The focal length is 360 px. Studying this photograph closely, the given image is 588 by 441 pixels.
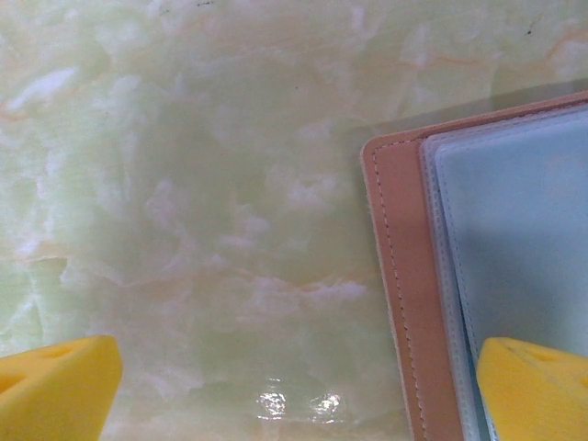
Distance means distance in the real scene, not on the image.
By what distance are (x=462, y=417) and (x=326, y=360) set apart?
4.1 centimetres

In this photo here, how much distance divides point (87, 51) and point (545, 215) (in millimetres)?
151

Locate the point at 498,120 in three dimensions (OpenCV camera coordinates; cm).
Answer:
(5.4, -2.7, 9.5)

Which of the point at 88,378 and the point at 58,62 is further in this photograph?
the point at 58,62

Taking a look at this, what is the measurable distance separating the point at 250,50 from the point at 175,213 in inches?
2.27

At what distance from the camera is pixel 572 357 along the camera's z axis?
0.075 meters

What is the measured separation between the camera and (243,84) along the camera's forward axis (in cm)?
11.4

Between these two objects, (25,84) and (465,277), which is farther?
(25,84)

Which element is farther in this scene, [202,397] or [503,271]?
[202,397]

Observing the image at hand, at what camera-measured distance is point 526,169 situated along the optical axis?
0.091m

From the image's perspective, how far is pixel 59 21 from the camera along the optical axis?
12.6 centimetres

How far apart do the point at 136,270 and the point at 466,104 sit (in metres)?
0.115

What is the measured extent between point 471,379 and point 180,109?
0.396ft

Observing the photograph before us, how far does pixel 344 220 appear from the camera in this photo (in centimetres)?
10.9

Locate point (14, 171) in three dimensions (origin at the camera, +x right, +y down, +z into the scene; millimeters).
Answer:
(-102, -18, 130)

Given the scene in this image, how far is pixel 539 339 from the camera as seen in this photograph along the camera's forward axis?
0.312 feet

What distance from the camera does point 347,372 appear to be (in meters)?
0.109

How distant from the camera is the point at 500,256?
0.310 feet

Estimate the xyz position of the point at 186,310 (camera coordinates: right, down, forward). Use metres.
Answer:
(-0.035, 0.030, 0.118)

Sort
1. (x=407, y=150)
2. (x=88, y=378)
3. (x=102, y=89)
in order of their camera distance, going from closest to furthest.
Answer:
1. (x=88, y=378)
2. (x=407, y=150)
3. (x=102, y=89)

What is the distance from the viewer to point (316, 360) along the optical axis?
0.362 feet

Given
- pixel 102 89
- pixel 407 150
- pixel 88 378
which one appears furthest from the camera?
pixel 102 89

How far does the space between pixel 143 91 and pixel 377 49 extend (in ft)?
0.252
